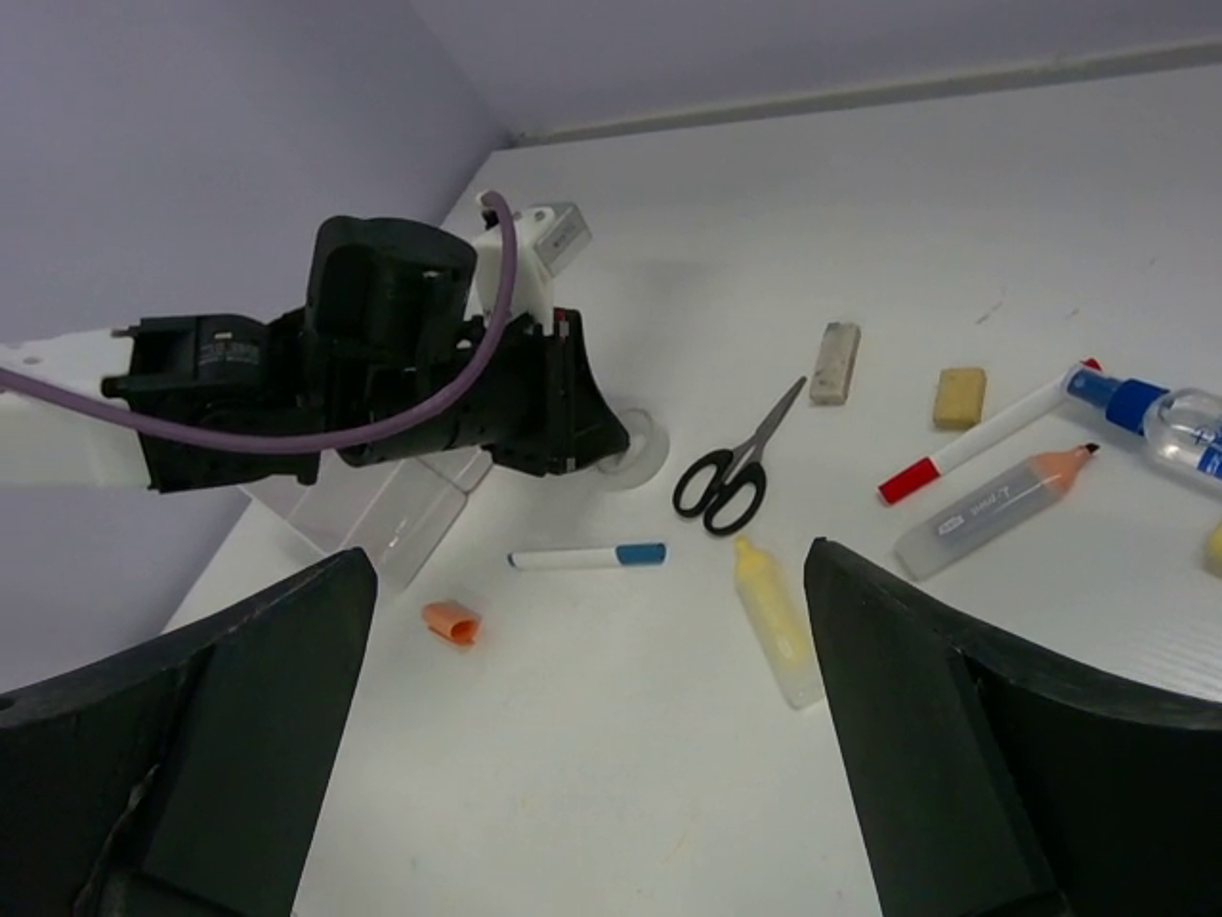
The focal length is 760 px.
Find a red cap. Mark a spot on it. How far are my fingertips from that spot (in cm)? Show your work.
Where the fingertips would meet: at (588, 562), depth ≈ 14.9 cm
Red cap: at (923, 472), depth ≈ 38.8 cm
Ahead = object depth − fingertip depth = 38.8 − 14.9 = 23.9 cm
Right of the fingertips ≈ 16.4 cm
Down from the fingertips ≈ -1.5 cm
Straight-line distance = √(ahead² + right² + down²) = √(23.9² + 16.4² + (-1.5)²) = 29.0 cm
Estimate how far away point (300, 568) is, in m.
0.673
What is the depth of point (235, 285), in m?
0.756
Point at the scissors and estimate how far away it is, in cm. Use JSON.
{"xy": [736, 467], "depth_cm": 46.4}
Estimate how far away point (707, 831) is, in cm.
36.2
